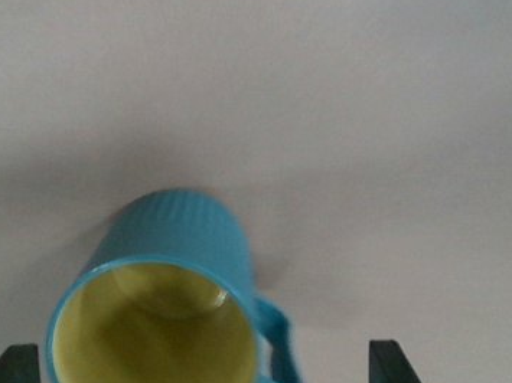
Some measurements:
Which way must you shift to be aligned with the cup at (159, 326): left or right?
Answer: Left
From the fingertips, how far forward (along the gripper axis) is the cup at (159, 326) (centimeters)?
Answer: 10.8 cm
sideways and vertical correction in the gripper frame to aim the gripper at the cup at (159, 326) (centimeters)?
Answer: 2.9 cm left and 4.1 cm down
